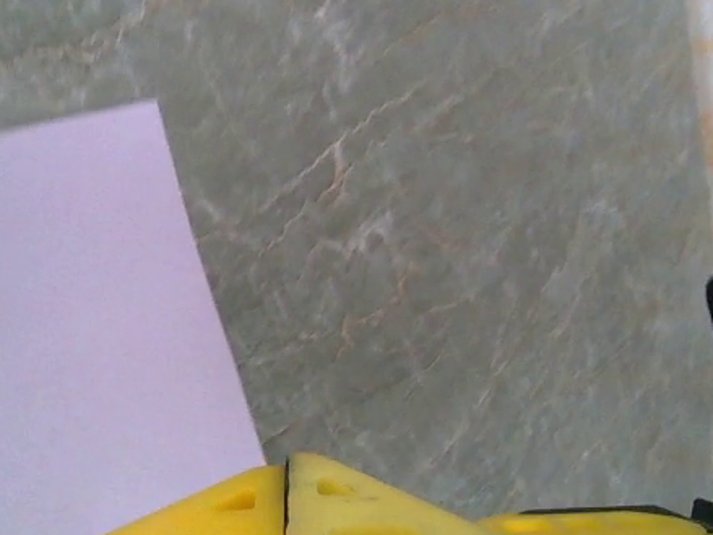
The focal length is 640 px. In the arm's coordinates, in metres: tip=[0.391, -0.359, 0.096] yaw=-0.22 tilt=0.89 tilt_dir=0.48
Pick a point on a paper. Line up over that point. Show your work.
Paper: pixel (7, 371)
Spot straight below the gripper: (77, 423)
Gap right in the picture: about -0.016 m
Gap up in the picture: about 0.014 m
Picture right, in the arm's axes = (cos(yaw), sin(yaw)) = (cos(-0.22), sin(-0.22)) = (0.976, -0.218)
Picture up, in the arm's axes = (-sin(yaw), cos(yaw)) = (0.218, 0.976)
Move = gap right * picture right + gap up * picture up = -0.016 * (0.976, -0.218) + 0.014 * (0.218, 0.976) = (-0.013, 0.017) m
Goal = tip + move = (0.391, -0.359) + (-0.013, 0.017) = (0.378, -0.342) m
Distance to move = sqrt((-0.013)^2 + 0.017^2) = 0.021 m
Already lined up (within 0.02 m)? 0.021 >= 0.02, so no
